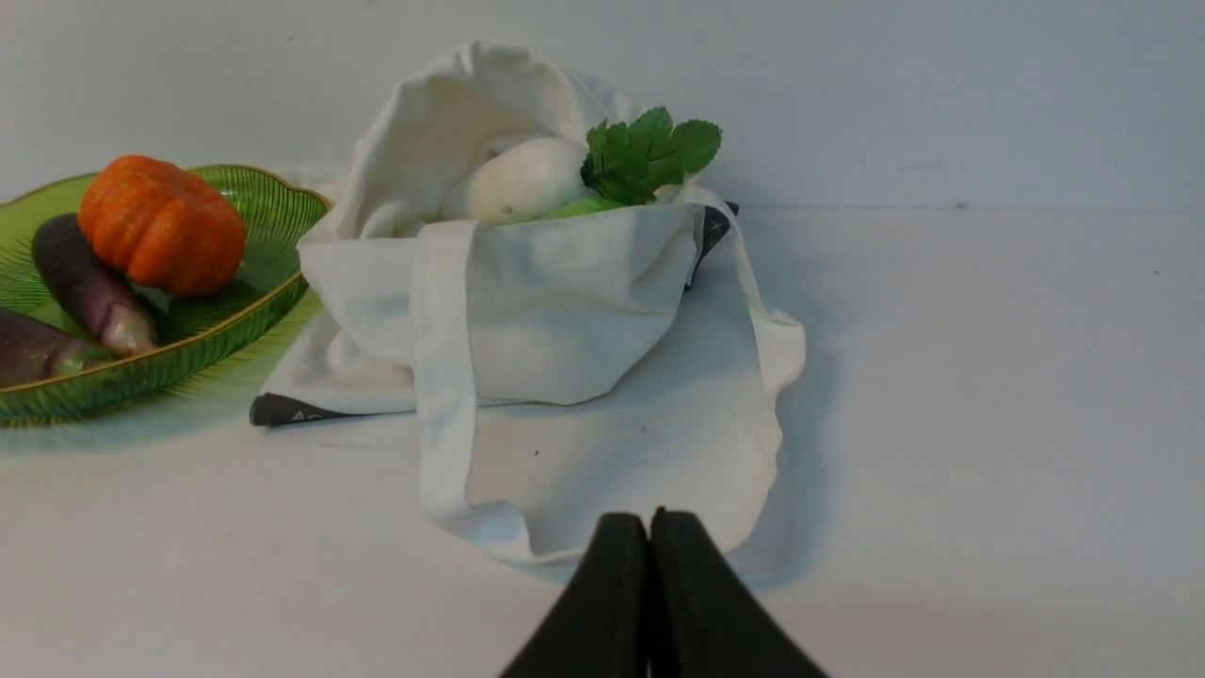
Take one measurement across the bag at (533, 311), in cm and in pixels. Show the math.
Real size ≈ 24.1 cm
Opposite edges: (335, 201), (778, 448)
Size in pixels = √((778 − 335)² + (448 − 201)²) = 507 px
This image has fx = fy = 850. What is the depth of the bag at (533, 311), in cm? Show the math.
Depth = focal length × real size ÷ size in pixels = 850 × 24.1 ÷ 507 = 40.4 cm
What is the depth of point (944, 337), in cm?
44.3
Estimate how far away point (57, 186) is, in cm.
53.3
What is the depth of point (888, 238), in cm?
53.7
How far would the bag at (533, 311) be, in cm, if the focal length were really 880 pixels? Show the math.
Depth = focal length × real size ÷ size in pixels = 880 × 24.1 ÷ 507 = 41.8 cm
